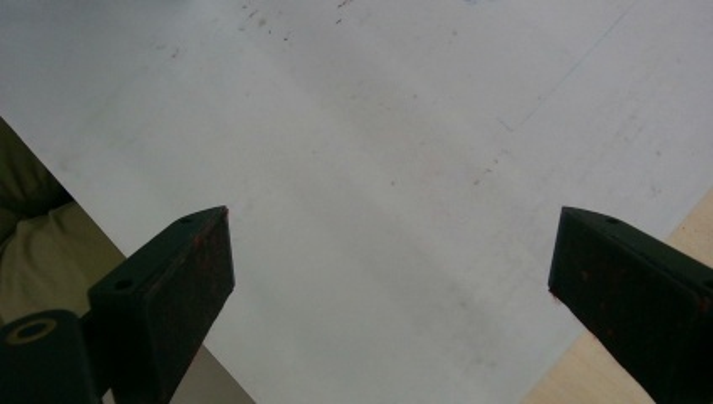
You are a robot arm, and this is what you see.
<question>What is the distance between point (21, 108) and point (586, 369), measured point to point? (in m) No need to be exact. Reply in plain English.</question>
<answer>Point (586, 369) lies at a distance from point (21, 108) of about 0.40 m.</answer>
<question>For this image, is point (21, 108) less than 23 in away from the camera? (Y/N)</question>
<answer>Y</answer>
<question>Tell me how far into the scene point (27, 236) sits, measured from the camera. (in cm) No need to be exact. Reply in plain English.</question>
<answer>The camera is separated from point (27, 236) by 34 cm.</answer>
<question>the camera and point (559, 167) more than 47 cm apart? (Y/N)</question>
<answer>N</answer>
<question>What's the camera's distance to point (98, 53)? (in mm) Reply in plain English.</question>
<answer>The camera is separated from point (98, 53) by 254 mm.</answer>
